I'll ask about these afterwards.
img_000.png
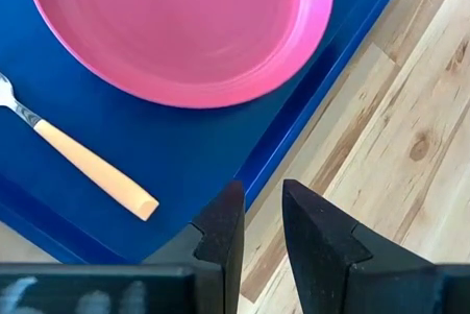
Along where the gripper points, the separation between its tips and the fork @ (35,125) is 144mm.
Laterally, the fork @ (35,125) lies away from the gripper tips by 162mm to the left.
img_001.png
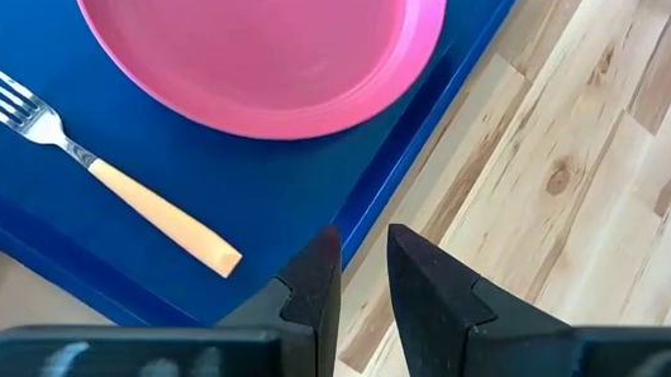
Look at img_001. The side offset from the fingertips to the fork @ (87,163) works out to 164mm to the left.
